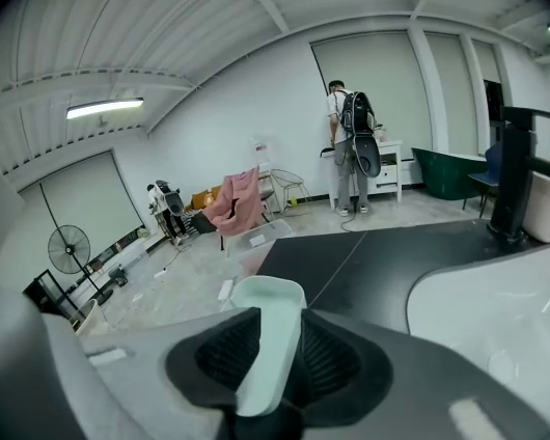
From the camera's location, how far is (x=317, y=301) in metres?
0.171

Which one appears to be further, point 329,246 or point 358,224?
point 358,224

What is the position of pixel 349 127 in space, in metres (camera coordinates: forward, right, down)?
(1.387, 0.741, -0.958)

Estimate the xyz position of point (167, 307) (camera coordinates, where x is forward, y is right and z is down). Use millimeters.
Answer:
(1306, -1127, 887)

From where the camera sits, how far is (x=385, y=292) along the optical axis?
5.77 inches

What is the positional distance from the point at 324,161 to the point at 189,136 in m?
2.913

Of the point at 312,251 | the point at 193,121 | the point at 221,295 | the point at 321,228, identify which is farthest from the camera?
the point at 193,121

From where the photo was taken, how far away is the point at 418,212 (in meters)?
1.457

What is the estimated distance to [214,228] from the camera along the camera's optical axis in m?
2.868

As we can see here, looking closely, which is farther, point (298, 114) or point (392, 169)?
point (298, 114)

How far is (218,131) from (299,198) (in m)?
2.038

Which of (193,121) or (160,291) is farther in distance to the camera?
(193,121)

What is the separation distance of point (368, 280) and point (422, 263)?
85 millimetres

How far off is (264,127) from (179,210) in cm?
206.0

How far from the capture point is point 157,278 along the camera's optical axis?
189.9 cm

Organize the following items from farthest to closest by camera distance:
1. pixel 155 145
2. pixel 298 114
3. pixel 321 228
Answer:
1. pixel 155 145
2. pixel 298 114
3. pixel 321 228

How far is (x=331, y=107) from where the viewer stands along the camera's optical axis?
56.21 inches

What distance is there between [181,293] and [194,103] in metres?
3.472

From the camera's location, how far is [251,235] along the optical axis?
171.0cm

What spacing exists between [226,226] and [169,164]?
3.113 metres

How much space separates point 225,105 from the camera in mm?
2512

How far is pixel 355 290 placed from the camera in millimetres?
166

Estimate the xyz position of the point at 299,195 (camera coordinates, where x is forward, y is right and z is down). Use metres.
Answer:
(2.785, 0.436, -0.442)
